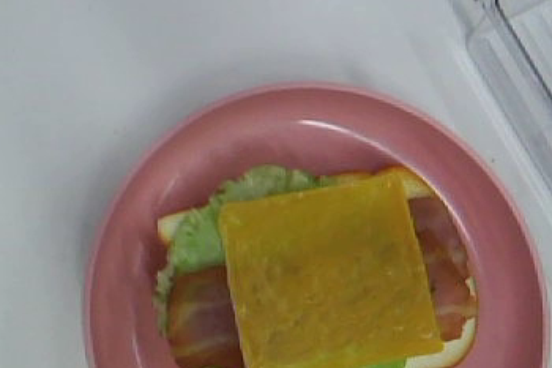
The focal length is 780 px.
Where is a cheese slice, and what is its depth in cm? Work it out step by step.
Location: (327, 277)
Edges: (234, 299), (421, 258)
Size in the image = √((421 - 234)² + (299 - 258)²) = 191 px
True size ≈ 8.6 cm
Depth = focal length · true size / size in the image = 780 · 8.6 / 191 = 35.1 cm
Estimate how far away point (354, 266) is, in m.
0.341
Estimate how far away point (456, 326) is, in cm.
34.8
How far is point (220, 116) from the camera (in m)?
0.362
